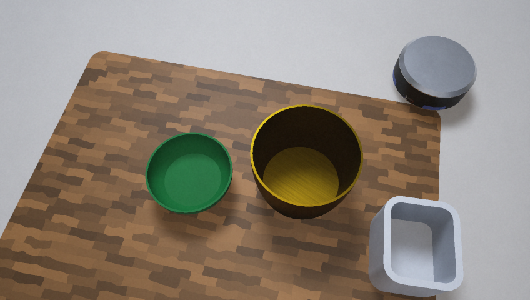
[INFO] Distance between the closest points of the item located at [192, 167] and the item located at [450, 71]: 21.0 cm
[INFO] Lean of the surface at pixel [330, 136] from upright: 7°
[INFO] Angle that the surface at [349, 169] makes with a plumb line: 8°
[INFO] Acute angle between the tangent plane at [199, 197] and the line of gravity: 90°
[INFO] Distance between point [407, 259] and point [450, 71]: 21.0 cm
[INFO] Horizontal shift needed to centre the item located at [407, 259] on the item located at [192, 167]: 22.1 cm
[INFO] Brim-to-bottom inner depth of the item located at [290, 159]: 6.9 cm
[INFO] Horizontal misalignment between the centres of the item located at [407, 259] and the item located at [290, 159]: 12.2 cm
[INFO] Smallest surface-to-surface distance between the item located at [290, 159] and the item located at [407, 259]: 3.2 cm
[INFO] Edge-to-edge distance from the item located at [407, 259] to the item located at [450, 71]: 12.8 cm
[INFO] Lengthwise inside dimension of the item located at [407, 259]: 6.4 cm
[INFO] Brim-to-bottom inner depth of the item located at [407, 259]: 4.9 cm
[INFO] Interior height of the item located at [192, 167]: 2.2 cm
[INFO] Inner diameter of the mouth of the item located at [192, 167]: 8.2 cm
